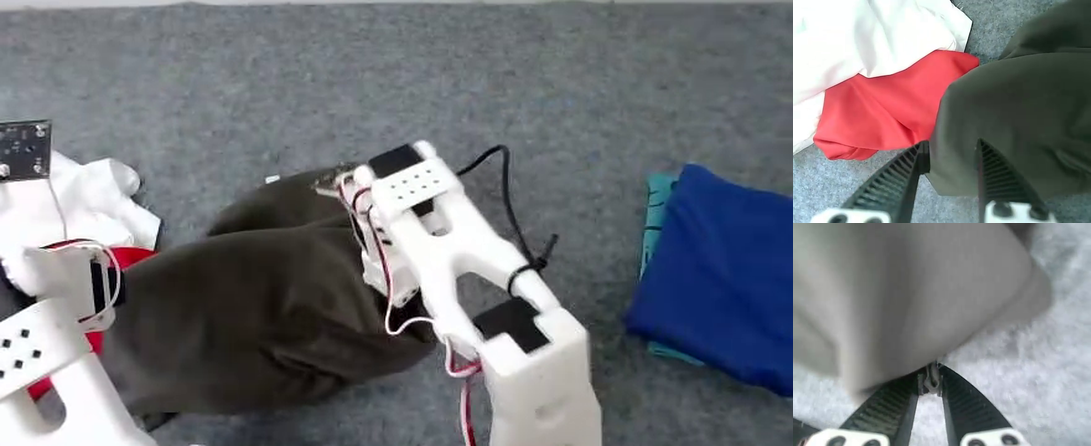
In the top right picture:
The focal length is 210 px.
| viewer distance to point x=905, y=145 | 23.3 centimetres. |
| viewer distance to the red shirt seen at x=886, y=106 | 21.9 centimetres. |
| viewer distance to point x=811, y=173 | 27.5 centimetres. |
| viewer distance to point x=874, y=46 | 20.1 centimetres. |
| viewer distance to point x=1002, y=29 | 23.9 centimetres. |
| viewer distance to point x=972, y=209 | 25.1 centimetres. |
